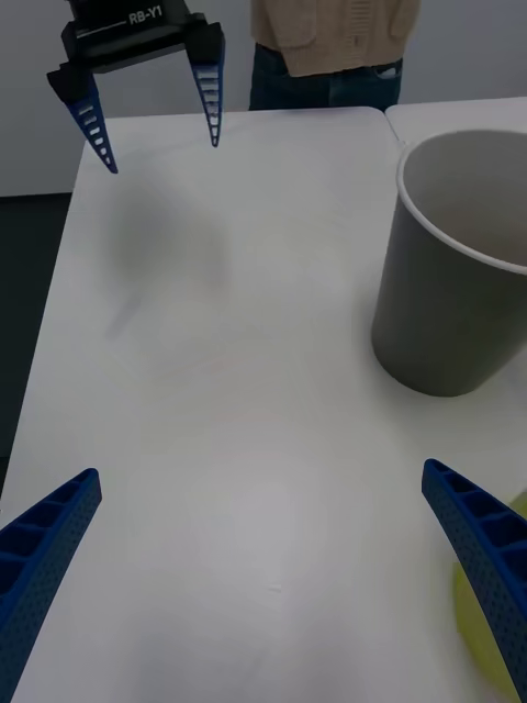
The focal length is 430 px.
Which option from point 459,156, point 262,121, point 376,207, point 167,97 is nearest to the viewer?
point 459,156

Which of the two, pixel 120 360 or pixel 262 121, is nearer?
pixel 120 360

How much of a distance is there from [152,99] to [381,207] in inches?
47.95

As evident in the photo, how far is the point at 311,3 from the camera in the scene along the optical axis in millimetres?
747

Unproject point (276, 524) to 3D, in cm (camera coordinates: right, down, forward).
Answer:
(1.7, 16.7, 42.3)

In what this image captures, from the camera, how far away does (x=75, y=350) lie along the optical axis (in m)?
0.534

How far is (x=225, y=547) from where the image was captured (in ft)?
1.341

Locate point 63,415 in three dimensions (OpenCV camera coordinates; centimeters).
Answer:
(-22.0, 6.8, 48.3)

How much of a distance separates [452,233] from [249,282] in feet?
0.869

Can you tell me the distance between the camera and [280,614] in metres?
0.379

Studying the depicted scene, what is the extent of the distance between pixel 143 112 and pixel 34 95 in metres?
0.396

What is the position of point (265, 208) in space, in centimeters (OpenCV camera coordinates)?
(1.0, -23.9, 70.2)

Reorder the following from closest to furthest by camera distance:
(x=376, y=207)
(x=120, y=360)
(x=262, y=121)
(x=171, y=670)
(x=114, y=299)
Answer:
(x=171, y=670) → (x=120, y=360) → (x=114, y=299) → (x=376, y=207) → (x=262, y=121)

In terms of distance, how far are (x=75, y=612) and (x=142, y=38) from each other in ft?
1.708

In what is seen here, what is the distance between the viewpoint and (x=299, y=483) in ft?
1.467

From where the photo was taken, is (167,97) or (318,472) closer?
(318,472)

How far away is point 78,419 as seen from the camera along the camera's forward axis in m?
0.481

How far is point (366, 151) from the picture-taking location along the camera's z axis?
0.799 m

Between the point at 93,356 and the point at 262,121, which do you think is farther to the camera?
the point at 262,121

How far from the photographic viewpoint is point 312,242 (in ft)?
2.155

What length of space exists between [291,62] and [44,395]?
0.763m

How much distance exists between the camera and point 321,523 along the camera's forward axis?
42.5cm

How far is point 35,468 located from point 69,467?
1.39 inches
